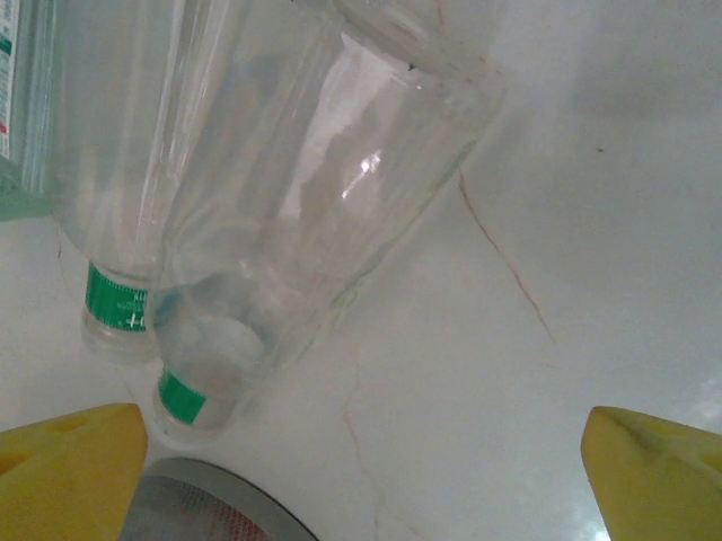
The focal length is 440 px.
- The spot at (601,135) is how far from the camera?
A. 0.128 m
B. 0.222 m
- A
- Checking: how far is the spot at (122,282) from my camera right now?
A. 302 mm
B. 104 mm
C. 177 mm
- C
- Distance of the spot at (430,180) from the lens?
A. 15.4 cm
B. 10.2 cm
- A
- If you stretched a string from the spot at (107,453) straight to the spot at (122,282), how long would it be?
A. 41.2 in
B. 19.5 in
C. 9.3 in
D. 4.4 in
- D
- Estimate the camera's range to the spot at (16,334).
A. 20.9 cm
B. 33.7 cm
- B
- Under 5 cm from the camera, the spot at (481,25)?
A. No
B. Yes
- A
